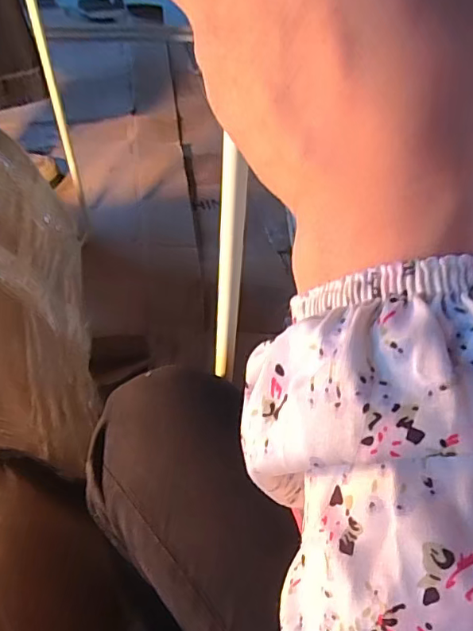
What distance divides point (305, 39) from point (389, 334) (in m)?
0.071

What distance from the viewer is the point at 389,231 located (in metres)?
0.118

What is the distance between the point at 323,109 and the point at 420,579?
0.358 ft

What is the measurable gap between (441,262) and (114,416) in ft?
0.853

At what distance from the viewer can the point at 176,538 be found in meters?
0.264

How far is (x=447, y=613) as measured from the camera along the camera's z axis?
0.088m

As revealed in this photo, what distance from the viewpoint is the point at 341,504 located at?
0.111 meters

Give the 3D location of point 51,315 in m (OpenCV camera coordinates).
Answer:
(-0.176, 0.010, 0.515)

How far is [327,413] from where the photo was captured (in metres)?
0.105

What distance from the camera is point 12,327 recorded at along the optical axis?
45.2cm

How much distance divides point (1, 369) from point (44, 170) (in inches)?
34.44

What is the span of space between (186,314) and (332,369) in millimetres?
880

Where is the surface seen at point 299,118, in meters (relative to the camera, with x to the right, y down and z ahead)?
(0.016, -0.044, 0.139)

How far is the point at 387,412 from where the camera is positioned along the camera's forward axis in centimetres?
9.8

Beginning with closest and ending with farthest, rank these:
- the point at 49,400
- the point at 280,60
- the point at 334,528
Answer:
1. the point at 334,528
2. the point at 280,60
3. the point at 49,400

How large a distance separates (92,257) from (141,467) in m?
0.779

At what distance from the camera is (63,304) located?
553mm

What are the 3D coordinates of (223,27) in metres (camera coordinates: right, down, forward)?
(-0.002, -0.066, 0.149)

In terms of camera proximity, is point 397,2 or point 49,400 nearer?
point 397,2

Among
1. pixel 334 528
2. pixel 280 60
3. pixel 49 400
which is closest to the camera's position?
pixel 334 528

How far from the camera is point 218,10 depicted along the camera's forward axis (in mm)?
149

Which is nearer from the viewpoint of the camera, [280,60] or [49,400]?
[280,60]
